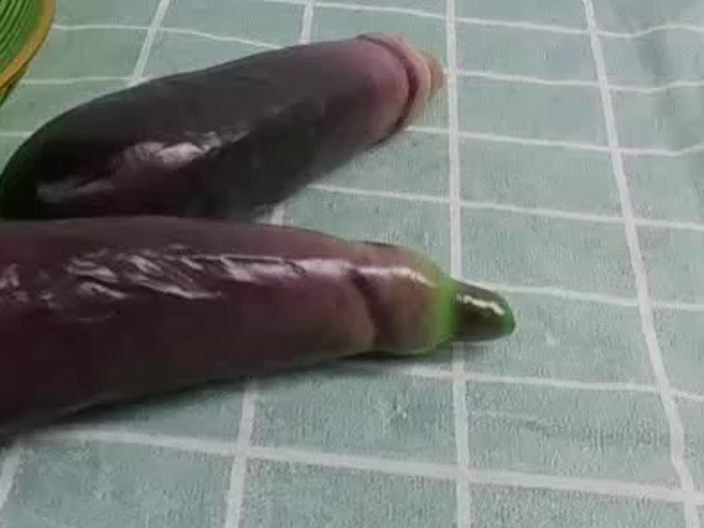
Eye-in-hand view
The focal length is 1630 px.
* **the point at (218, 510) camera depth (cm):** 33
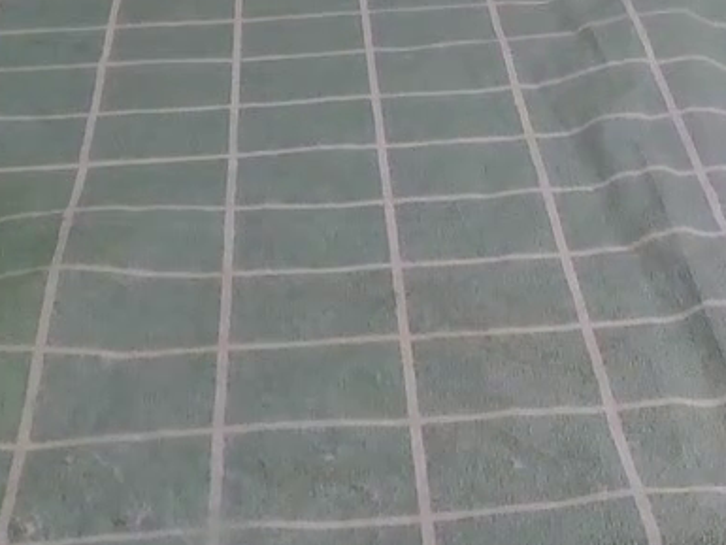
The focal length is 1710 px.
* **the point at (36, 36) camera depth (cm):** 64
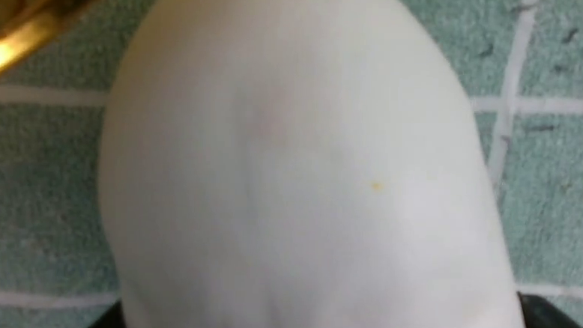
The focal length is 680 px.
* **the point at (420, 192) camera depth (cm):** 8
